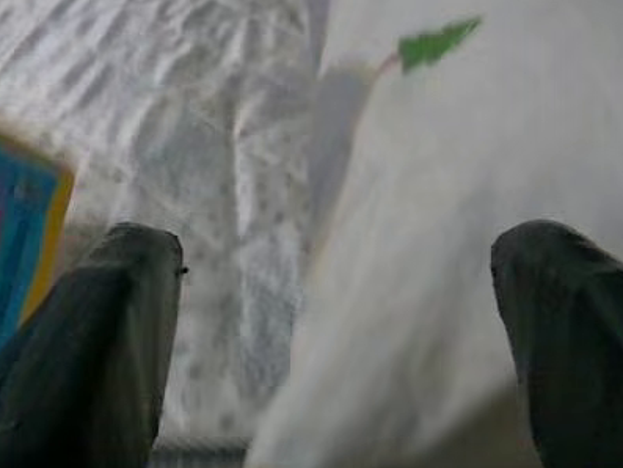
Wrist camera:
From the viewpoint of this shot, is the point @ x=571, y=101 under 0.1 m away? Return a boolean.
false

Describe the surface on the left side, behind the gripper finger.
It is a whitish, wrinkled surface with grey speckles, which looks like cloth or plastic sheeting.

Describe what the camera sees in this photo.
Two dark gripper fingers reach in from the lower left and lower right over pale, wrinkled material. A plain white area with a small green leaf-like shape fills much of the right side, and a speckled whitish area lies to the left. Part of a blue item with a yellow edge shows at the left side, and the whole view is somewhat blurry.

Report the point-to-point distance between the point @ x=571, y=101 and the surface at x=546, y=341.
0.192 m

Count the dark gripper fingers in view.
Two

